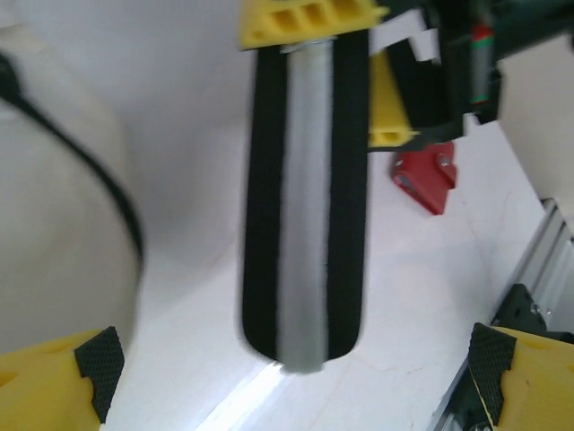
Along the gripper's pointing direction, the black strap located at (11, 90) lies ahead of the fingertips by 0.122 m.
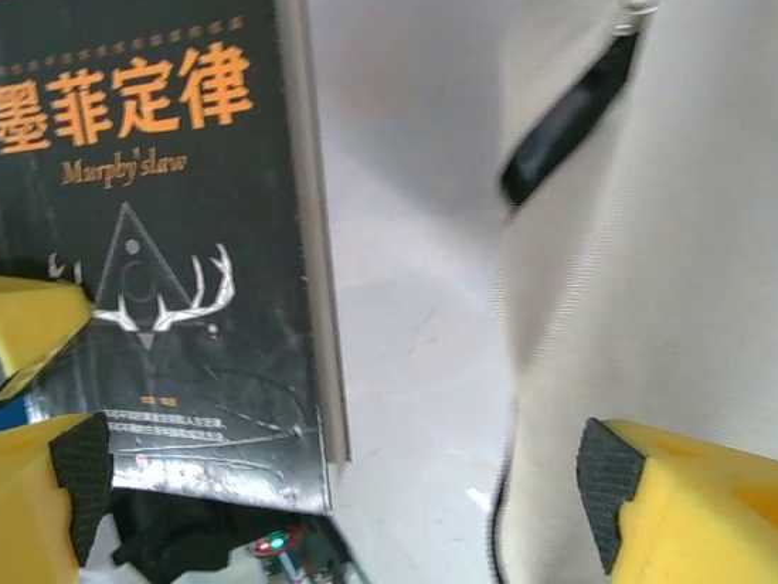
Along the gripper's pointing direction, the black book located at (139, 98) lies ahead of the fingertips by 0.135 m.
